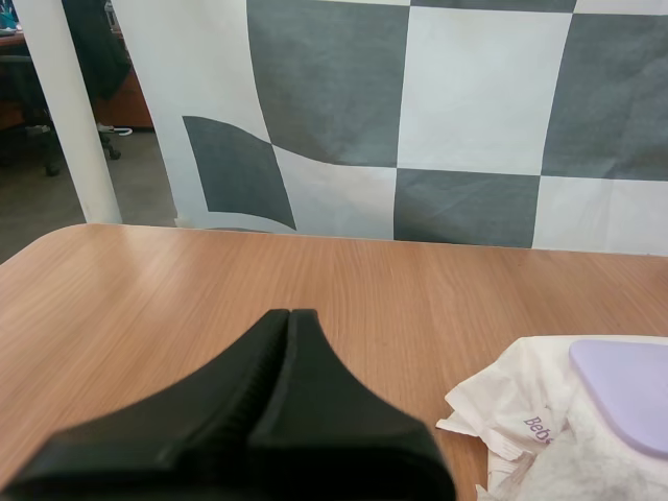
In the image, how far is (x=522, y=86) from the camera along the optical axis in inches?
16.06

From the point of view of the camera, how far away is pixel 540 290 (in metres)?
0.380

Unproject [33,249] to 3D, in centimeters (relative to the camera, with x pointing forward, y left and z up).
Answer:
(40.7, 31.2, -0.1)

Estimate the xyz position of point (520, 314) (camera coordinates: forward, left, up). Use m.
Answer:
(0.350, -0.155, -0.057)

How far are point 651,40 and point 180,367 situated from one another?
507 millimetres

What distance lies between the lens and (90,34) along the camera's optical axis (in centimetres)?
226.0

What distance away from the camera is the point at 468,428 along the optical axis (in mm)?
231

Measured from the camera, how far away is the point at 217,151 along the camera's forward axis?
1.549ft

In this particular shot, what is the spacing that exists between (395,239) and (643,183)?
0.269 meters

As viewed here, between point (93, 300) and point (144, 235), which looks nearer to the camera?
point (93, 300)

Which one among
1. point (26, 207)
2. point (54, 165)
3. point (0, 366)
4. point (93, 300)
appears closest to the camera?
point (0, 366)

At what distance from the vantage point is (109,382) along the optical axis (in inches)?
10.89

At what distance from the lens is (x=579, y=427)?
17.8 cm

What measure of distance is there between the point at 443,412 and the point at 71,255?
1.243 ft

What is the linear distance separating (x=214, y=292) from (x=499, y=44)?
36.1 centimetres

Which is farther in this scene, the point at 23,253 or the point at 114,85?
the point at 114,85

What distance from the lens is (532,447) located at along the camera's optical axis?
0.205 metres

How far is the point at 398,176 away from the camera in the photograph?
0.440 m

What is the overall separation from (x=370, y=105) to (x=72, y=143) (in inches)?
12.54

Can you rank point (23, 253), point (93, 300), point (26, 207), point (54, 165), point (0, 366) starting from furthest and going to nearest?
point (54, 165)
point (26, 207)
point (23, 253)
point (93, 300)
point (0, 366)

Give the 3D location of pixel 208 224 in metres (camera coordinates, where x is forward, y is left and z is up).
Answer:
(0.523, 0.172, 0.031)

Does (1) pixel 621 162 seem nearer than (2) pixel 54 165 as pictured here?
Yes

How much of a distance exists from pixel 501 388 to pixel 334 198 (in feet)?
0.941
